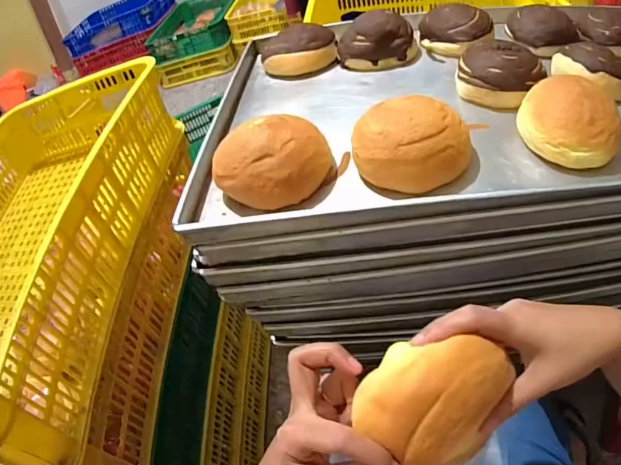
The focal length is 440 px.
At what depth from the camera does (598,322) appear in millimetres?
228

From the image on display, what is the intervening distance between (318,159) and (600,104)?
0.932 feet

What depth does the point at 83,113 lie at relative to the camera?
2.344 feet

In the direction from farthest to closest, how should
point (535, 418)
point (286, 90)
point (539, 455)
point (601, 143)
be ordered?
point (286, 90) → point (535, 418) → point (539, 455) → point (601, 143)

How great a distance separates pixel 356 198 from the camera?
0.399m

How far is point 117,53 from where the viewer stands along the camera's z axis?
84.20 inches

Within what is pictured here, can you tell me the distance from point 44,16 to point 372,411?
10.780 ft

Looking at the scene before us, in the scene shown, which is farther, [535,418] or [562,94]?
[535,418]

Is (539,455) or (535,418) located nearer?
(539,455)

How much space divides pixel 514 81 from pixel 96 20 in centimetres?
269.5

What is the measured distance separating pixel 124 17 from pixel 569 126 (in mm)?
2372

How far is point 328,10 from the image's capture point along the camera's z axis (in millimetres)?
988

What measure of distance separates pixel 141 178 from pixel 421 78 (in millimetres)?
410

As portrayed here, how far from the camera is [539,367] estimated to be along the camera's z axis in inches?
9.28

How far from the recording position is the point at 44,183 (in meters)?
0.732

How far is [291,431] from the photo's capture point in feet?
0.780

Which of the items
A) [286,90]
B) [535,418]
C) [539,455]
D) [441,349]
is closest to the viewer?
[441,349]

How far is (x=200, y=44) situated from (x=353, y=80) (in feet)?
5.151

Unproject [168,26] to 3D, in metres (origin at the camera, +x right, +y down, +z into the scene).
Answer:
(-0.793, -1.068, 2.066)

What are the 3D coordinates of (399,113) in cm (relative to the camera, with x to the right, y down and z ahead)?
(7.8, -10.7, 37.8)

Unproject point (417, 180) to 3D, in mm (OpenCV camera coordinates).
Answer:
(93, -46, 374)

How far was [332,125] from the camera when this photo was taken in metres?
0.501

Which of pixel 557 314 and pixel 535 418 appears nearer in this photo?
pixel 557 314
